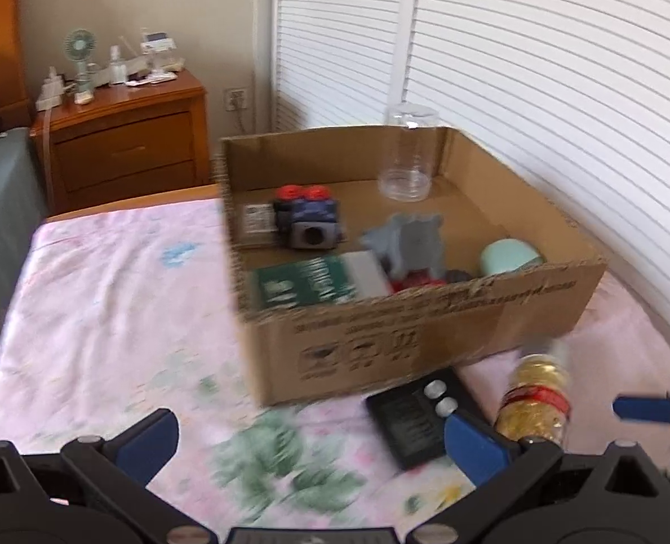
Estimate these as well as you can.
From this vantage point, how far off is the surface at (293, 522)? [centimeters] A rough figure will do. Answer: The surface at (293, 522) sits about 19 centimeters away.
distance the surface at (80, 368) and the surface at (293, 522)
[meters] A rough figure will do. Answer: Approximately 0.18 meters.
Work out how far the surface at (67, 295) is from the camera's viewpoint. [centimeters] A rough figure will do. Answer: It's about 30 centimeters away.
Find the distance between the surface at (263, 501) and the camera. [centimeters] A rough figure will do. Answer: The depth is 19 centimeters.
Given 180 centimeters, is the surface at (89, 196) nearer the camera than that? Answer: yes
